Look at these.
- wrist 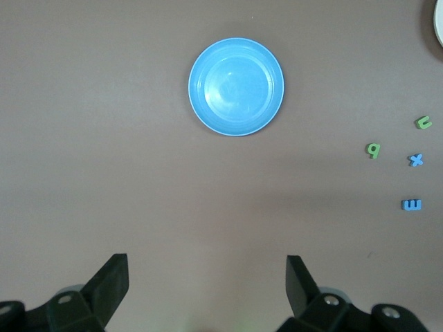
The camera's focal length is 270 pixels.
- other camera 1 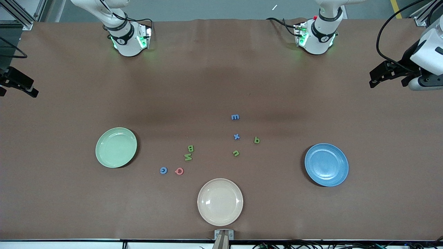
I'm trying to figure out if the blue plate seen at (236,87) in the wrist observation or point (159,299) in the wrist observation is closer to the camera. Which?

blue plate seen at (236,87) in the wrist observation

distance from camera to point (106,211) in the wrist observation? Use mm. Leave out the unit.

638

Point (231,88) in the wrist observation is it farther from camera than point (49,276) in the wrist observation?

Nope

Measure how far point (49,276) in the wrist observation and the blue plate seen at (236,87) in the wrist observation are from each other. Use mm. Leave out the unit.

655

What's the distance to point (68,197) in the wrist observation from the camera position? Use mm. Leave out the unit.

636

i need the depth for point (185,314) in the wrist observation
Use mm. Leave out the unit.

676

